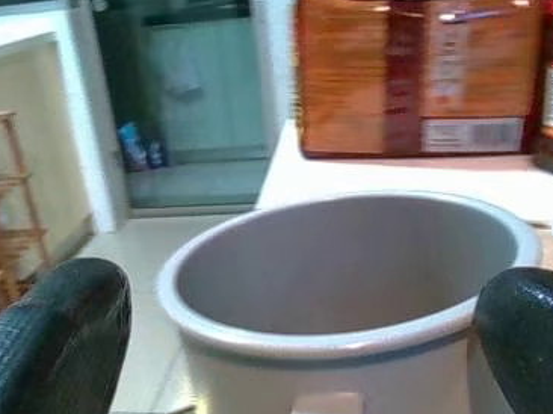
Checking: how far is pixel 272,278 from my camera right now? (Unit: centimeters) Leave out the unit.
17.3

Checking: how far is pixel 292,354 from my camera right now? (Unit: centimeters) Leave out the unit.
10.8

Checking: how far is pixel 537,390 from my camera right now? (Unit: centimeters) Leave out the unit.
8.4

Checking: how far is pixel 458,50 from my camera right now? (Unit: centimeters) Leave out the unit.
42.0

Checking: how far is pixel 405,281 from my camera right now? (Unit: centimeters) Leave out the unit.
17.5

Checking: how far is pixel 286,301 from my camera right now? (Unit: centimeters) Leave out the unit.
17.5

